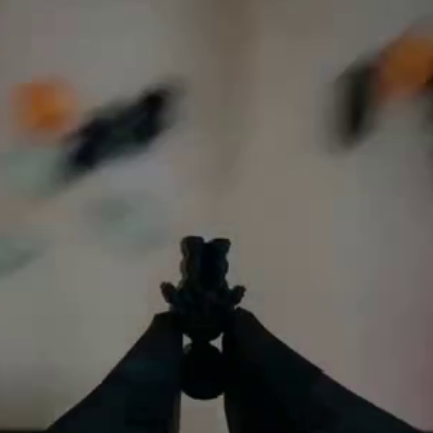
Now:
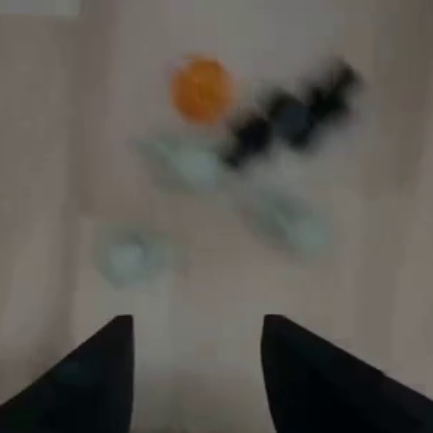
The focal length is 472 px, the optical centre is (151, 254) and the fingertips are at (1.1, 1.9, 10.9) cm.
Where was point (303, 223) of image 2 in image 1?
[142, 218]
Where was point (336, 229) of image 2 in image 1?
[172, 222]
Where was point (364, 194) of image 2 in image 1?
[194, 190]
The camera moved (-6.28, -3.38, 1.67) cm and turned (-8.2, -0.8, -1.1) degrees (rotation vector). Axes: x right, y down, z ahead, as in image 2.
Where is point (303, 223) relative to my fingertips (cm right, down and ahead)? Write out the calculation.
Same point in image 1: (142, 218)
Lens distortion: small
With the camera's turn undone = (142, 218) rotated by (8.2, 0.8, 1.1) degrees = (150, 149)
Parallax in x = 150 - 303 = -153 px
Pixels from centre = 150 - 151 = -1 px
Depth = (focal length * move right - pixels from centre * move ahead) / parallax = (472 * (-6.28) - (-1) * 1.67) / (-153) = (-2964.16 - (-1.67)) / (-153) = -2962.49 / (-153) = 19.4 cm
Right of the camera = (x - centre x) * depth / focal length = (303 - 151) * 19.4 / 472 = 6.2 cm
Down from the camera = (y - centre y) * depth / focal length = (223 - 254) * 19.4 / 472 = -1.3 cm
Offset = (right, down, depth) - fingertips = (6.2, -1.3, 19.4) - (1.1, 1.9, 10.9) = (5.1, -3.2, 8.5) cm
If I closed now, would that point be between the fingertips? no
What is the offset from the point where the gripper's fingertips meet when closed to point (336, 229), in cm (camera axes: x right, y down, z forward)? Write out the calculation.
Same point in image 1: (172, 222)
Lens distortion: small
With the camera's turn undone = (172, 222) rotated by (8.2, 0.8, 1.1) degrees = (180, 153)
Parallax in x = 180 - 336 = -156 px
Pixels from centre = 180 - 151 = 29 px
Depth = (focal length * move right - pixels from centre * move ahead) / parallax = (472 * (-6.28) - 29 * 1.67) / (-156) = (-2964.16 - 48.43) / (-156) = -3012.59 / (-156) = 19.3 cm
Right of the camera = (x - centre x) * depth / focal length = (336 - 151) * 19.3 / 472 = 7.6 cm
Down from the camera = (y - centre y) * depth / focal length = (229 - 254) * 19.3 / 472 = -1.0 cm
Offset = (right, down, depth) - fingertips = (7.6, -1.0, 19.3) - (1.1, 1.9, 10.9) = (6.5, -2.9, 8.4) cm
If I closed now, would that point be between the fingertips? no
